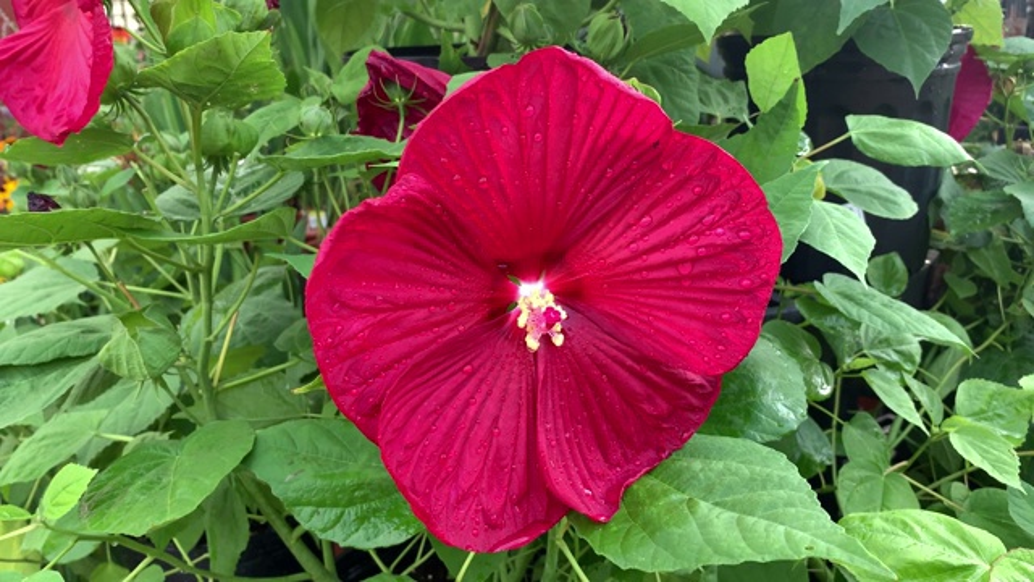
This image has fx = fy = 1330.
**To pick up the large red flower @ x=577, y=316, how wide is it across?**
~18.3 cm

**What is the true length of the flower petal @ x=538, y=154, not its size in pixels?**
~10.2 cm

**Which of these two is further from the camera: the green leaf @ x=163, y=479, the black plastic pot @ x=870, y=99?**
the black plastic pot

